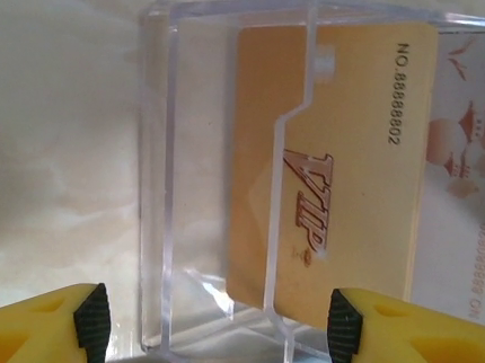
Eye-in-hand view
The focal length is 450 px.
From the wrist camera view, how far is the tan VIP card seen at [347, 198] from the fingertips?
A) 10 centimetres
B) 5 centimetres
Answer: B)
